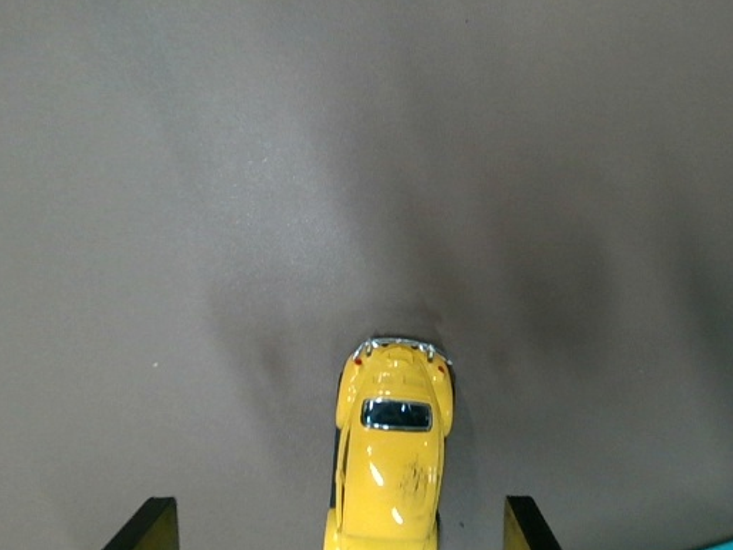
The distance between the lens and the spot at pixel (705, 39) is 209 mm.
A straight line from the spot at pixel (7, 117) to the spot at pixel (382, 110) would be 147 mm long.
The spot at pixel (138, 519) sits 134 mm from the camera.
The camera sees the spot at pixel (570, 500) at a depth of 230 mm.
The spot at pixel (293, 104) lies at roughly 217 mm from the camera.
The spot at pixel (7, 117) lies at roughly 221 mm from the camera.
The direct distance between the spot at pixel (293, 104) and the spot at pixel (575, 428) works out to 174 mm.
